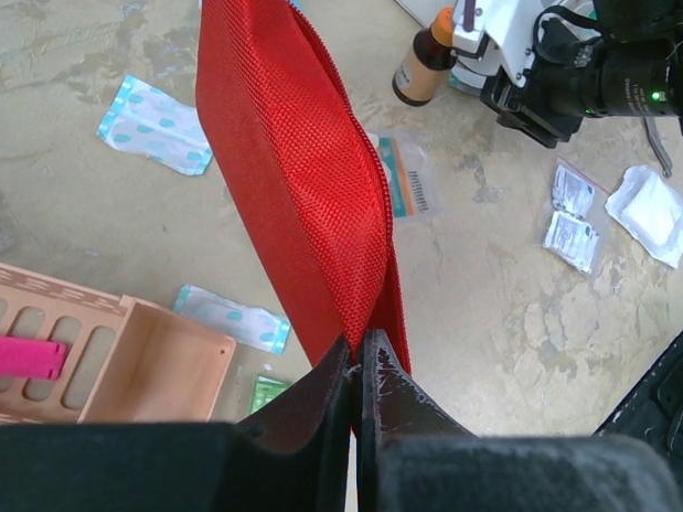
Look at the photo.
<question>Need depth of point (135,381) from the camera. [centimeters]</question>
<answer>35.2</answer>
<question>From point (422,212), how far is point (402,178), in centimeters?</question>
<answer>3.8</answer>
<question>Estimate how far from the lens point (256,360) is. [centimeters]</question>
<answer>37.7</answer>
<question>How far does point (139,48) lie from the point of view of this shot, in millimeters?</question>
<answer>429</answer>
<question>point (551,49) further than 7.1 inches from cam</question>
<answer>yes</answer>
